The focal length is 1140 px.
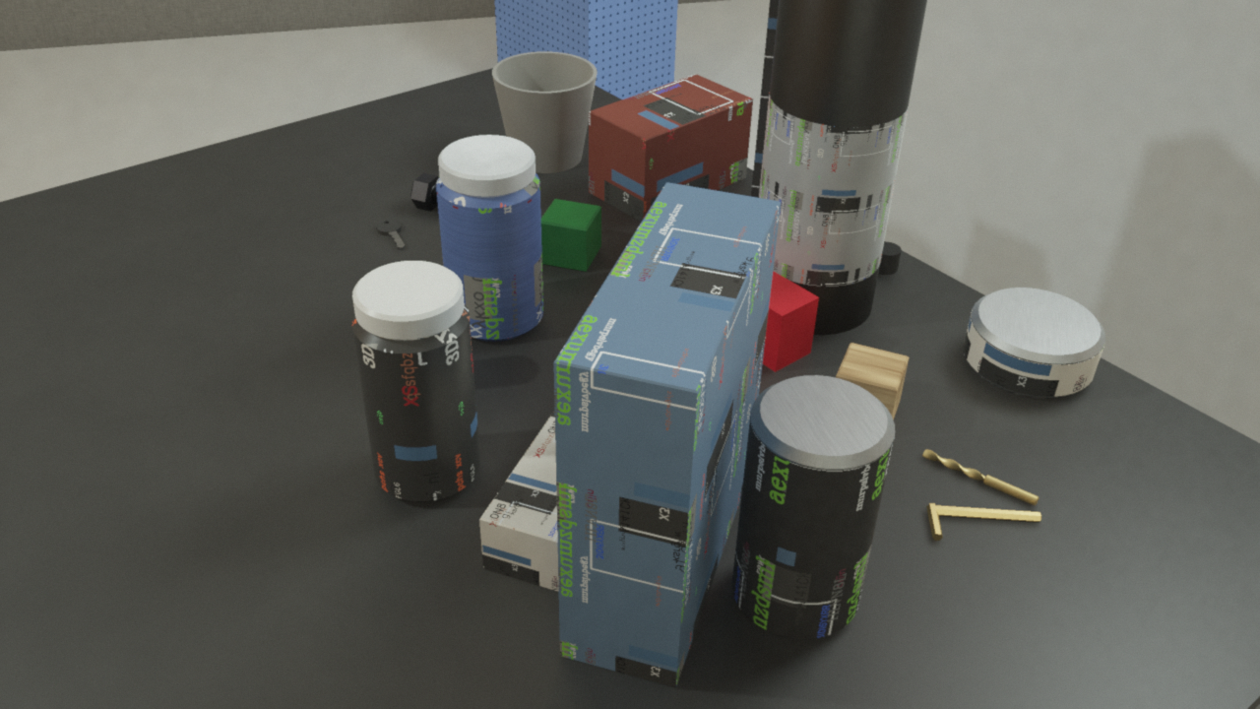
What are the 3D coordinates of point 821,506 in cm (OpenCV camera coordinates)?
(8.6, 6.8, 50.9)

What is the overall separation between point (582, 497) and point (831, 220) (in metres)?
0.32

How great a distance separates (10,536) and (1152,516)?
63.2cm

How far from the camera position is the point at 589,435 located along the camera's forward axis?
1.529 ft

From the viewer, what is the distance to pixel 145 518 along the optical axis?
2.054 feet

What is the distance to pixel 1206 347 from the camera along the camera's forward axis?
3.604ft

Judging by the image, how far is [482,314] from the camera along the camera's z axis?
0.75 meters

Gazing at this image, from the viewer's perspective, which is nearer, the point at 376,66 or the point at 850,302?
the point at 850,302

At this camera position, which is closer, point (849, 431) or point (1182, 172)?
point (849, 431)

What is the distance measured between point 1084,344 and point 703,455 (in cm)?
35.4

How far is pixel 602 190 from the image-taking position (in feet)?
3.02

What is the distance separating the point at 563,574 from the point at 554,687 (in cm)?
6.2

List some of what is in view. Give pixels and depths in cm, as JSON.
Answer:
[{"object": "cube", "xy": [571, 234], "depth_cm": 82.3}, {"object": "can", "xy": [1034, 343], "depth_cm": 71.9}]

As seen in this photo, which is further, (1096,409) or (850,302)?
(850,302)

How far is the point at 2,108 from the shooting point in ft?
8.59

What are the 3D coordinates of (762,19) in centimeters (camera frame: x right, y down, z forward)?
(37.3, -94.4, 319.8)

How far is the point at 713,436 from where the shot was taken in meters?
0.50

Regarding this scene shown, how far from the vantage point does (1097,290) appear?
3.844 ft
